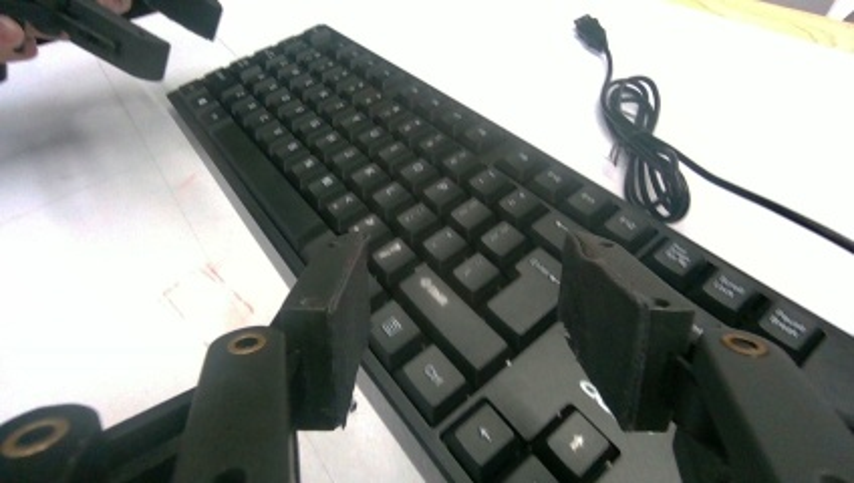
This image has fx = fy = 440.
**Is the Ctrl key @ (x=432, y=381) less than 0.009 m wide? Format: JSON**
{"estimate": false}

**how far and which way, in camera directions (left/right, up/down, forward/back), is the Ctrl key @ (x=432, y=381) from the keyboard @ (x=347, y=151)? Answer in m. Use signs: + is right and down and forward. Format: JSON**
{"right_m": 0.042, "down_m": 0.091, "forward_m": -0.080}

